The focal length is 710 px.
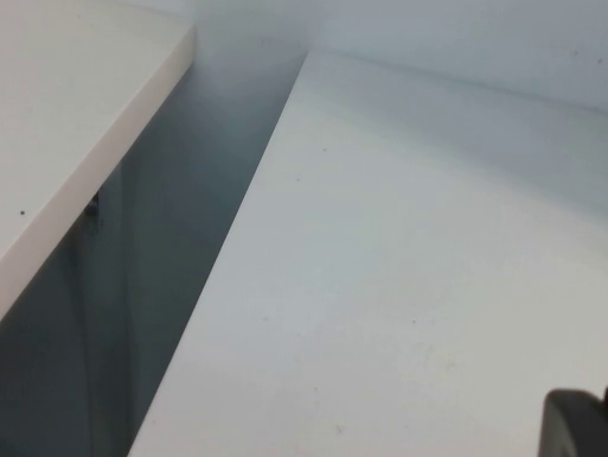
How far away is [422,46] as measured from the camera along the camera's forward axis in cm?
56.5

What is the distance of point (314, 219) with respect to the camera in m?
0.40

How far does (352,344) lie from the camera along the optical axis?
0.33 m

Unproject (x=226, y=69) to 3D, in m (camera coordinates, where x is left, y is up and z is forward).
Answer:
(0.063, 0.131, 0.599)

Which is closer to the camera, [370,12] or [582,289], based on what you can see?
[582,289]

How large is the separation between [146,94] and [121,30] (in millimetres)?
82

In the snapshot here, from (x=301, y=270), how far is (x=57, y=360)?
53.3 cm

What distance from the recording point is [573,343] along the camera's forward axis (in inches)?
13.73

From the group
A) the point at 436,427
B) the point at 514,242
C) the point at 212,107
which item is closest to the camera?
the point at 436,427

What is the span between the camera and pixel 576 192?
0.47 metres

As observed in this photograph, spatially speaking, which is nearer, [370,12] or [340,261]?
[340,261]

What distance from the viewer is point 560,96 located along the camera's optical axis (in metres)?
0.57

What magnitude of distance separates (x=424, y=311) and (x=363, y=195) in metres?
0.10

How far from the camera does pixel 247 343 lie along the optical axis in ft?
1.03

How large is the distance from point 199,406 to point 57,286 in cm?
47.7

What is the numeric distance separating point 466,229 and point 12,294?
245mm

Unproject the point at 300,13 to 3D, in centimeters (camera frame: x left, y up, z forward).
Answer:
(0.3, 16.6, 56.3)

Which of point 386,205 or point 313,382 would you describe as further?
point 386,205

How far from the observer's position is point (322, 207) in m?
0.41

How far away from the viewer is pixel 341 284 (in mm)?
357

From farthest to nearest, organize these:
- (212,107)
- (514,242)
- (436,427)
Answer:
(212,107), (514,242), (436,427)

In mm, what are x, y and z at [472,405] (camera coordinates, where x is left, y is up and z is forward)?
(-73, -77, 307)

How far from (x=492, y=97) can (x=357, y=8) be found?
125 millimetres
